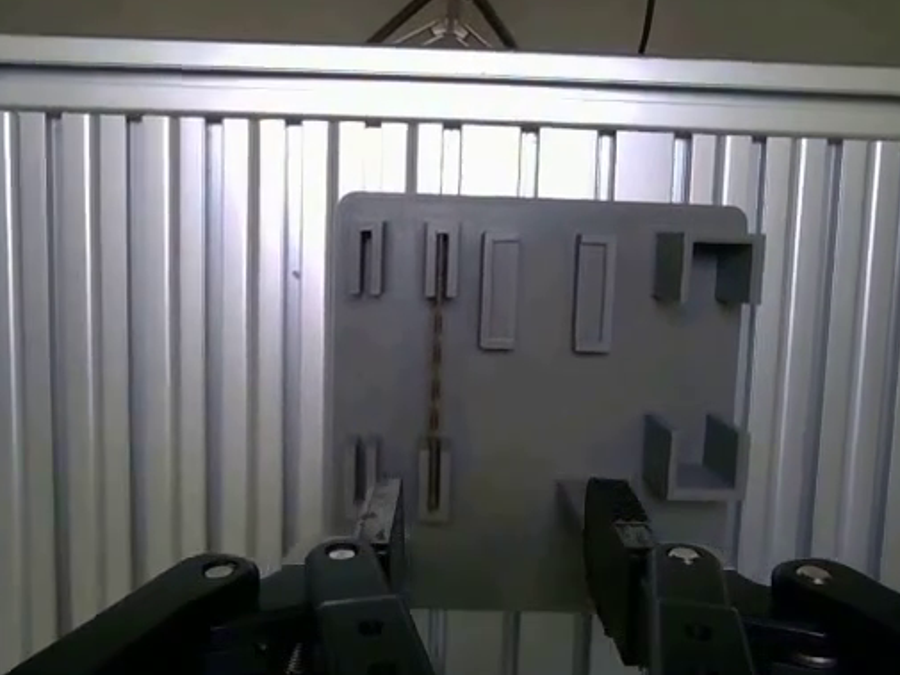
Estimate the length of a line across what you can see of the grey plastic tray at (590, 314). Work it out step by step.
Actual span ≈ 21.3 cm
Edge pixels: (534, 607), (549, 201)
Span in the image = √((549 − 534)² + (607 − 201)²) = 406 px
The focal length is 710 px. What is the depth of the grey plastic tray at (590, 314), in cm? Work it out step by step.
Depth = focal length × actual span ÷ span in the image = 710 × 21.3 ÷ 406 = 37.2 cm
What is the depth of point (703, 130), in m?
0.359
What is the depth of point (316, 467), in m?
0.366
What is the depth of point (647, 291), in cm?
35.5
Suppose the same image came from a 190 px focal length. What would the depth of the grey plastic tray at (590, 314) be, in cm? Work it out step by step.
Depth = focal length × actual span ÷ span in the image = 190 × 21.3 ÷ 406 = 10.0 cm
